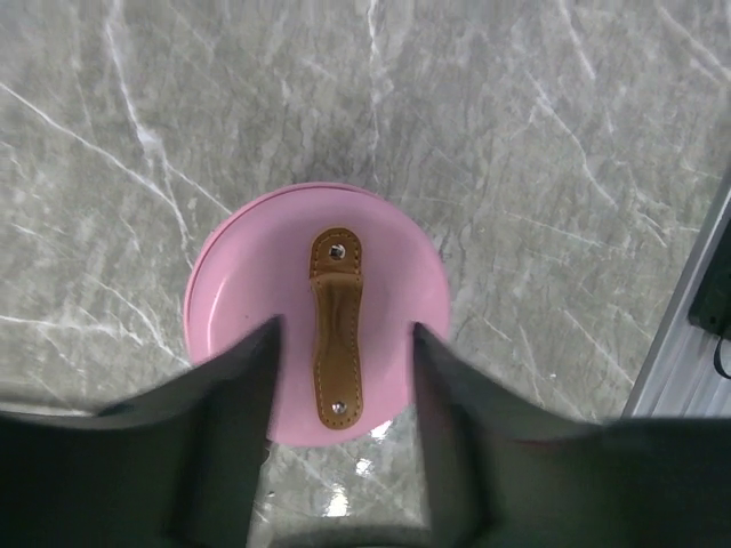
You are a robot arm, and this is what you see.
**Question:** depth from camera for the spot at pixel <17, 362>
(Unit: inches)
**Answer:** 12.5in

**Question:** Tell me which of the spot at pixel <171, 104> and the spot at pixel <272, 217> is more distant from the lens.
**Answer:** The spot at pixel <171, 104>

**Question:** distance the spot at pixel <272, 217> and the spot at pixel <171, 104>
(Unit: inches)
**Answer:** 8.5in

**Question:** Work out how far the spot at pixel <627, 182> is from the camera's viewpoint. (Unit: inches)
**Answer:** 14.2in

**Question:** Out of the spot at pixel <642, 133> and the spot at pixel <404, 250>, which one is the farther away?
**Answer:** The spot at pixel <642, 133>

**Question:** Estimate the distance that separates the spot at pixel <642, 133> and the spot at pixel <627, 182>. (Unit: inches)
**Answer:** 1.6in

